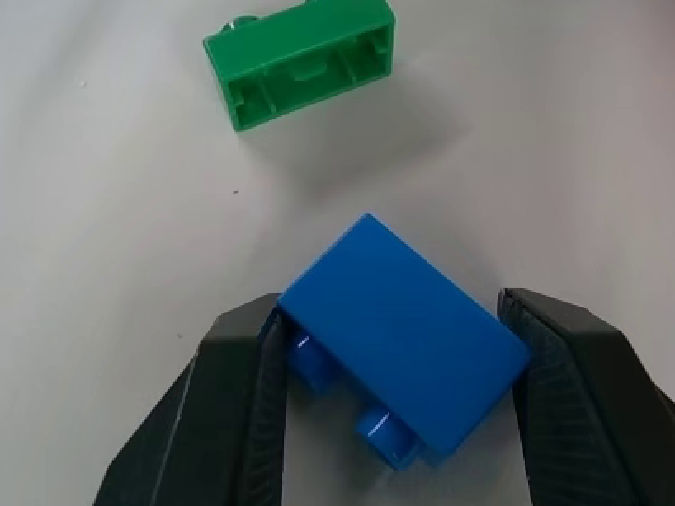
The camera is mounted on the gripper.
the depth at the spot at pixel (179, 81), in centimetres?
about 12.2 centimetres
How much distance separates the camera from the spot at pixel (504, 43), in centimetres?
about 12.3 centimetres
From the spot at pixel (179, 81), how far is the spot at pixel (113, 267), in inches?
about 1.5 inches
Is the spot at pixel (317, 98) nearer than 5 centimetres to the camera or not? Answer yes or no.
no
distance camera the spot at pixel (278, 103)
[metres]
about 0.120 metres
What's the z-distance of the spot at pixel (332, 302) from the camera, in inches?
about 3.5 inches
